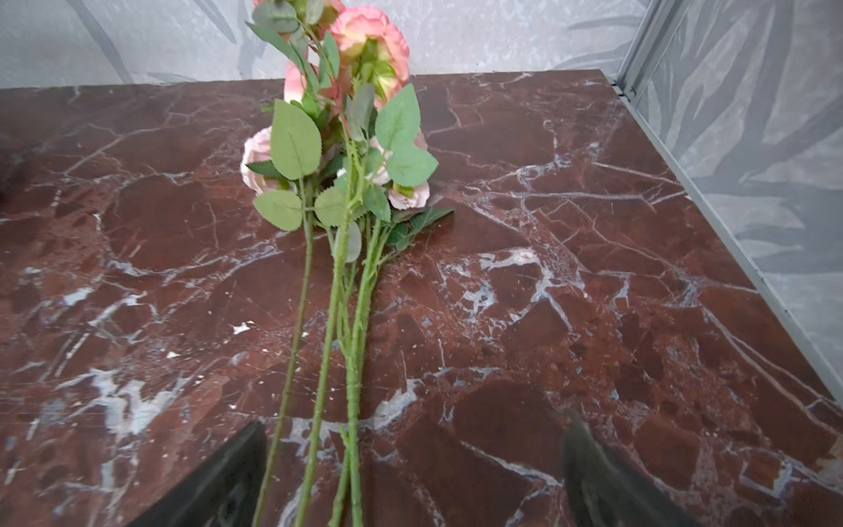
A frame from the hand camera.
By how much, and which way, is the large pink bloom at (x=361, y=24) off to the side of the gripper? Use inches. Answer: Left 1.8in.
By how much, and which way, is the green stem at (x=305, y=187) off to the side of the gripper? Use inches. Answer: Left 3.7in.
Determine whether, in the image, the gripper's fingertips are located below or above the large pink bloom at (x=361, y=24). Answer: Below.
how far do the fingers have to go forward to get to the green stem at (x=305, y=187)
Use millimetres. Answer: 190mm.
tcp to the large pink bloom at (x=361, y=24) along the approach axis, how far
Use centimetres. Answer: 24.5cm.
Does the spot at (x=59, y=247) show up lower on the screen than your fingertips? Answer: No.
